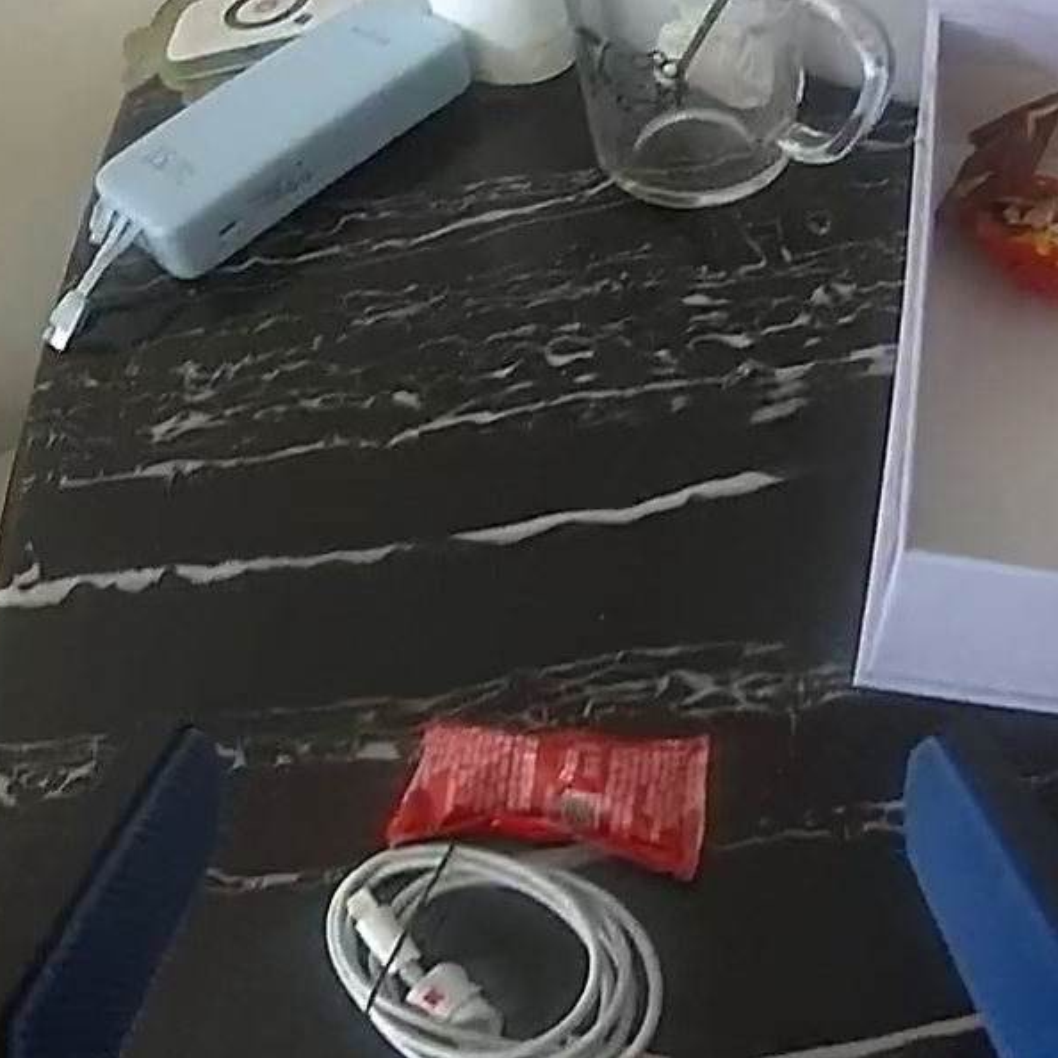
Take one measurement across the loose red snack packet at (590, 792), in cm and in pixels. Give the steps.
Physical size ≈ 7.1 cm
Endpoints: (412, 771), (709, 807)
Apparent size = √((709 − 412)² + (807 − 771)²) = 299 px
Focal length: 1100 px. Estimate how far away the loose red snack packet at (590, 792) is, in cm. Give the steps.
Distance = focal length × physical size ÷ apparent size = 1100 × 7.1 ÷ 299 = 26.1 cm
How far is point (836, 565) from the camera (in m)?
0.287
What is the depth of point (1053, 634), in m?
0.226
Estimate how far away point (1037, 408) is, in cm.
30.6
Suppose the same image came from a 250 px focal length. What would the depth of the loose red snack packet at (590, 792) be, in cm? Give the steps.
Distance = focal length × physical size ÷ apparent size = 250 × 7.1 ÷ 299 = 5.9 cm
